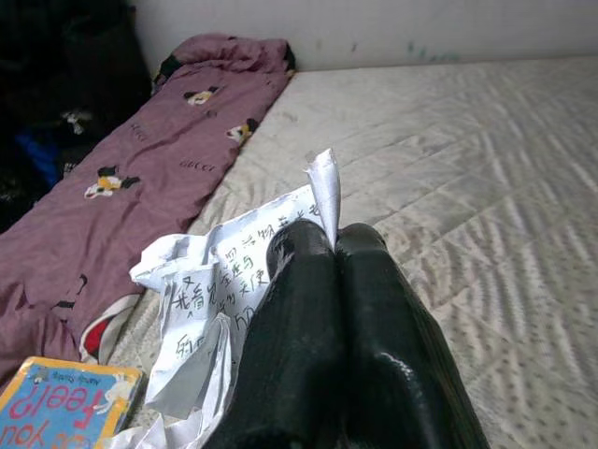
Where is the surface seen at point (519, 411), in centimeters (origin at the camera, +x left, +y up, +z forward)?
(-23.9, -20.3, 41.2)

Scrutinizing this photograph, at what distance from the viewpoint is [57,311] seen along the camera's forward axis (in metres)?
0.576

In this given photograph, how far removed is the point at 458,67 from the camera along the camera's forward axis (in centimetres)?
118.9

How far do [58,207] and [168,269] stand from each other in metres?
0.859

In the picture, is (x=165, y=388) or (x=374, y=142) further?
(x=374, y=142)

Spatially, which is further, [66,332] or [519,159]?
[519,159]

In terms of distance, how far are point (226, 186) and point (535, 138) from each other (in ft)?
2.231

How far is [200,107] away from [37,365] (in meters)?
0.809

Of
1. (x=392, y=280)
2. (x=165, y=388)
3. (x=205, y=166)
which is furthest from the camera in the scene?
(x=205, y=166)

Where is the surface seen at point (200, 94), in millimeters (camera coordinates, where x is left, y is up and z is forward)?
(309, 403, 1197)

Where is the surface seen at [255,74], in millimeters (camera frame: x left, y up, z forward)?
(141, 484, 1248)

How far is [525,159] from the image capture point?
0.771 metres

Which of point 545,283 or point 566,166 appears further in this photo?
point 566,166

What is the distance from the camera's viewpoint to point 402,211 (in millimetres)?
690

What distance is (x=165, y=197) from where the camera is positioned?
0.797m

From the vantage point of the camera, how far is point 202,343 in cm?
12.2

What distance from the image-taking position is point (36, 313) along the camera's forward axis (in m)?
0.544

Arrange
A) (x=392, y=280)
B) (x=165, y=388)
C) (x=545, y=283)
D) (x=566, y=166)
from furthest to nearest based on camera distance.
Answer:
(x=566, y=166), (x=545, y=283), (x=165, y=388), (x=392, y=280)

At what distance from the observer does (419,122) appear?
942 millimetres

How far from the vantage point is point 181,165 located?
2.924ft

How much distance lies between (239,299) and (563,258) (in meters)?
0.602

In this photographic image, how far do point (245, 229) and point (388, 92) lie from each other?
108.0 cm

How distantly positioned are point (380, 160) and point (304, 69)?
0.679m
